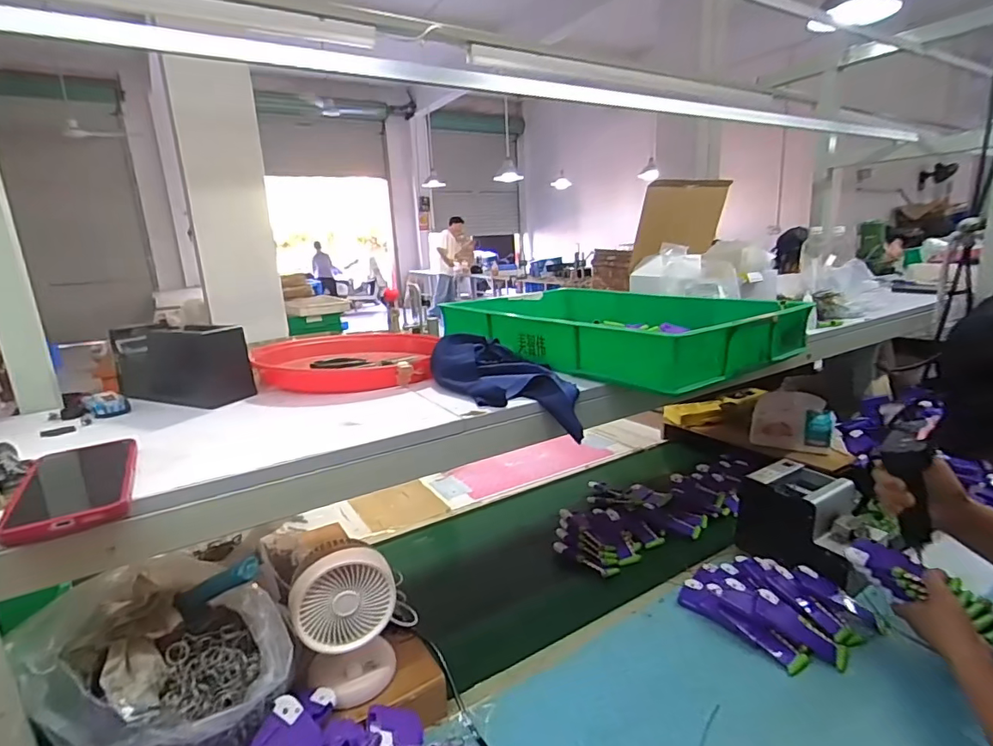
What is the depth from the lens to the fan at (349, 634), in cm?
60.1
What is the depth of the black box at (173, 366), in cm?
71.3
